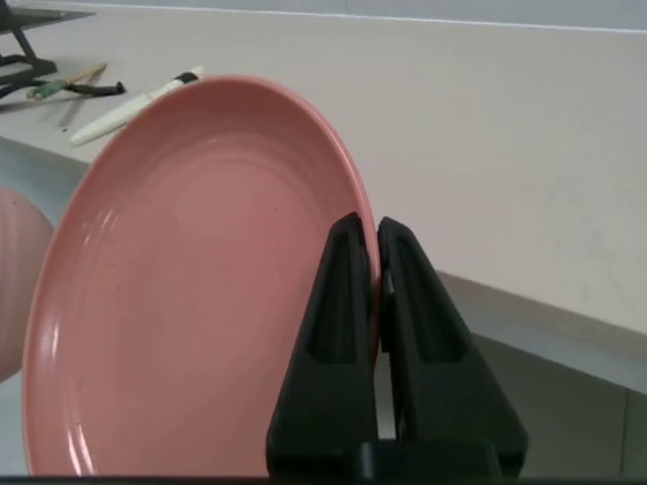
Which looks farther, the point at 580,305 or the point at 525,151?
the point at 525,151

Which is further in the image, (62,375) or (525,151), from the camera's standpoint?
(525,151)

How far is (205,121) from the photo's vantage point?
0.168m

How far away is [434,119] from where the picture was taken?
1.281ft

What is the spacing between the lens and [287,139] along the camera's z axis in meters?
0.150

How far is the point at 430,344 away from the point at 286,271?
0.233 ft

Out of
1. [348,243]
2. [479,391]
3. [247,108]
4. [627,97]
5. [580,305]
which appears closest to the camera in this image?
[479,391]

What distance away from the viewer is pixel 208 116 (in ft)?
0.545

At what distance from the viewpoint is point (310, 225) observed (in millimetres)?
145

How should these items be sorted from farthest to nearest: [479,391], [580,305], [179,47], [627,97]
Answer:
[179,47], [627,97], [580,305], [479,391]

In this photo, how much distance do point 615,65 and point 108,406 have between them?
1.905 feet

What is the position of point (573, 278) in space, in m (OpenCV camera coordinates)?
(0.124, 0.018, 0.214)

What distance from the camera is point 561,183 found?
0.944 ft

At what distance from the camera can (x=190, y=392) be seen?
0.522 ft

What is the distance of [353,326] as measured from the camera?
0.087m

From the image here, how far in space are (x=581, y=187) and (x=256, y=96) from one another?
23.3 centimetres

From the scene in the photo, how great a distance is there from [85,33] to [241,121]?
890 mm

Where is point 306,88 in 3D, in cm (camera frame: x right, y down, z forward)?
(-1.9, -17.0, 48.4)

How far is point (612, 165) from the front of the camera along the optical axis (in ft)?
0.994

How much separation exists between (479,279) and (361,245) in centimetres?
13.1

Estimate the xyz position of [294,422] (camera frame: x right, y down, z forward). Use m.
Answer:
(-0.004, 0.028, 0.067)

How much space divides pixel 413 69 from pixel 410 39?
149mm

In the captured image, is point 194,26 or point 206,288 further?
point 194,26
